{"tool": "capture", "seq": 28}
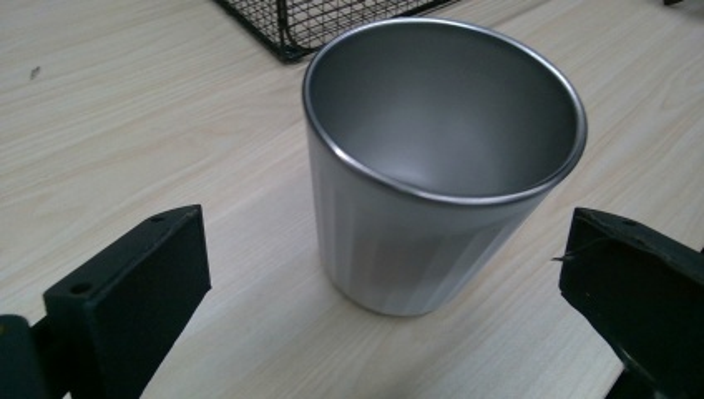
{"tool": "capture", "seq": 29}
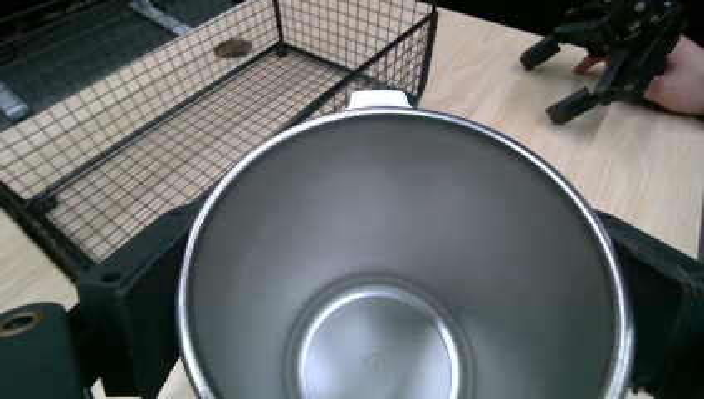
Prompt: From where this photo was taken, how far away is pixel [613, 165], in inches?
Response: about 13.2 in

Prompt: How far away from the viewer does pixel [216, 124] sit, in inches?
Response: about 14.7 in

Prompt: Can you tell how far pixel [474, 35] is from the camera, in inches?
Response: about 19.1 in

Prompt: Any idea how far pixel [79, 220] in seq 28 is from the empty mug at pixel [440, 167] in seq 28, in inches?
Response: about 7.6 in

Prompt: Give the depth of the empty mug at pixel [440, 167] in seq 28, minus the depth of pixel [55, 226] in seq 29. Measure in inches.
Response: -4.5 in

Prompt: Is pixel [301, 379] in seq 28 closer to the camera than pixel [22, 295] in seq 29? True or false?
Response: true

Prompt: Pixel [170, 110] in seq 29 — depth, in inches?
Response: about 15.1 in

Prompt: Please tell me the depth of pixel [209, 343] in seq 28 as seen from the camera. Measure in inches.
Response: about 6.3 in

